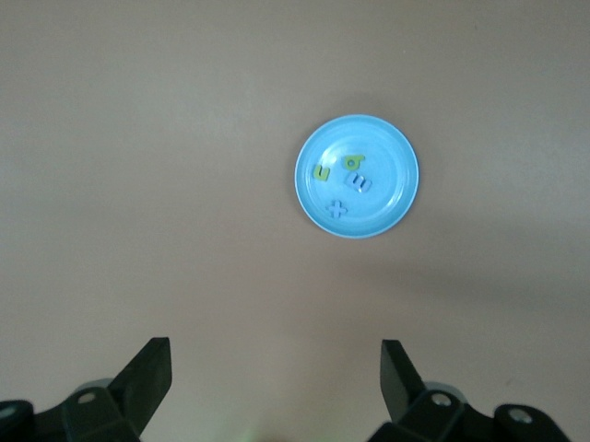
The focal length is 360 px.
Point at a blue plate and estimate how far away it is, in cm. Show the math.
Pixel: (357, 163)
Endpoints: (295, 176), (418, 176)
Span in pixels = 418 - 295 = 123 px
Actual span ≈ 19.9 cm
Distance from the camera = focal length · actual span / span in pixels = 360 · 19.9 / 123 = 58.2 cm
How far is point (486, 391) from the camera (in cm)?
64.3
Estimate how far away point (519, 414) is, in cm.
9.5
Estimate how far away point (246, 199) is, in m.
0.633
